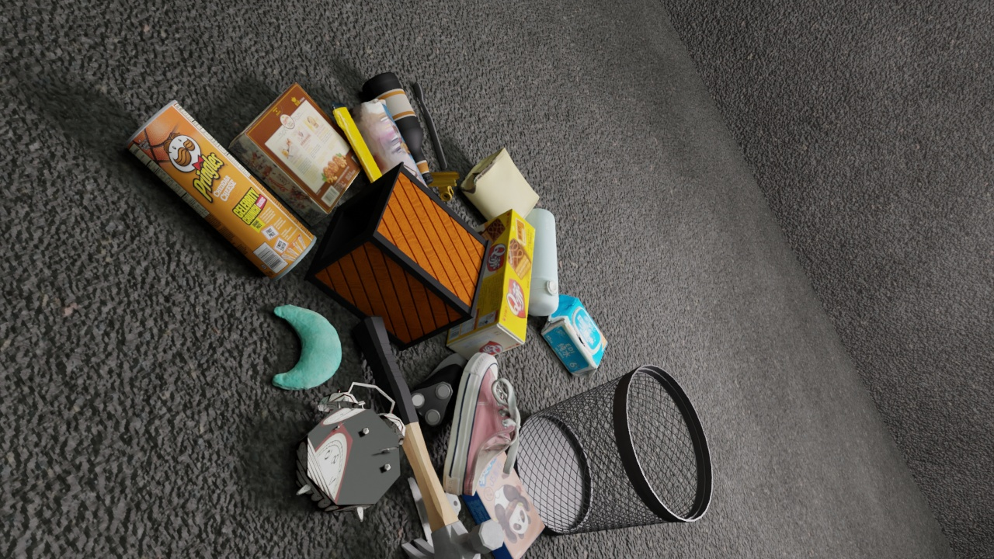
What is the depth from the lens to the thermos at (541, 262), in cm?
126.6
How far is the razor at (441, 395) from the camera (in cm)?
98.8
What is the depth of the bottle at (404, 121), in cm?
112.3
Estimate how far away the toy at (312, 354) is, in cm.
85.2
